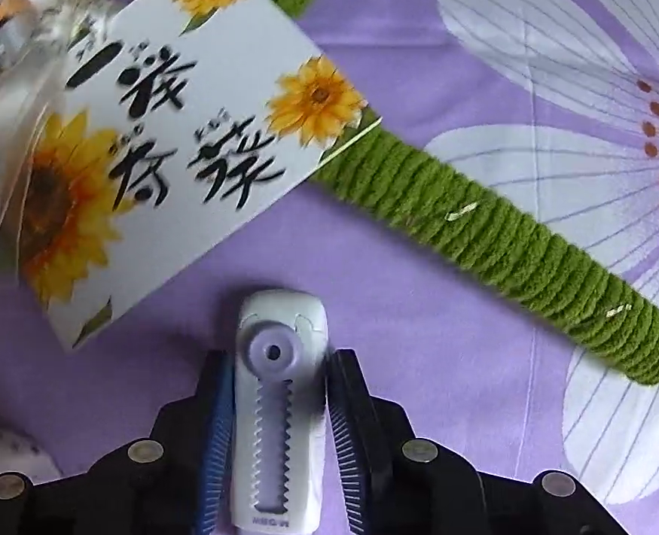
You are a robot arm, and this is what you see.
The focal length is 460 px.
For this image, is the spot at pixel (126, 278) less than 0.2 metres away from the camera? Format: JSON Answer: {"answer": true}
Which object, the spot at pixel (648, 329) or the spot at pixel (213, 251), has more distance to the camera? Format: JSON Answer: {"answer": "spot at pixel (213, 251)"}
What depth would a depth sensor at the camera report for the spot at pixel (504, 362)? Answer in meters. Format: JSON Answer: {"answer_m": 0.127}
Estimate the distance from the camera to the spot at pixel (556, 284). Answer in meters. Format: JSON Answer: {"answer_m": 0.110}
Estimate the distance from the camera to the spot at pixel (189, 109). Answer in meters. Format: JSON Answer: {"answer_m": 0.120}
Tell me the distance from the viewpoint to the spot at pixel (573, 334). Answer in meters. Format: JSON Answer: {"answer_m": 0.114}
